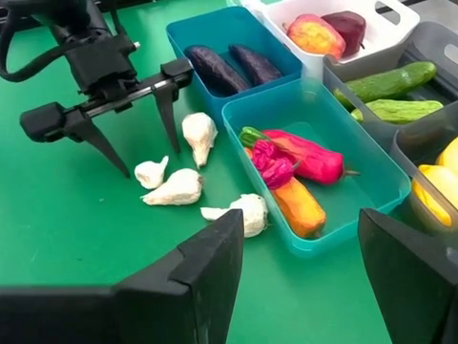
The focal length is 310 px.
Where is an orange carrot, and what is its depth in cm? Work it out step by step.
Pixel: (295, 207)
Edges: (285, 184), (316, 233)
Size in pixels = √((316 - 285)² + (233 - 184)²) = 58 px
True size ≈ 5.7 cm
Depth = focal length × true size / size in pixels = 310 × 5.7 / 58 = 30.5 cm
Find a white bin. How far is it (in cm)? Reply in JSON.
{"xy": [352, 28], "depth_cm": 46.2}
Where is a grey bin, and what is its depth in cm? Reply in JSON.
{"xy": [447, 71], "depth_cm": 43.0}
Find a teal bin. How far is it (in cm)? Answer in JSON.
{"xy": [352, 206], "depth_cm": 34.3}
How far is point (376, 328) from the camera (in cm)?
27.5
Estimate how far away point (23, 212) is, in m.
0.34
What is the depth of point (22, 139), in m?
0.40
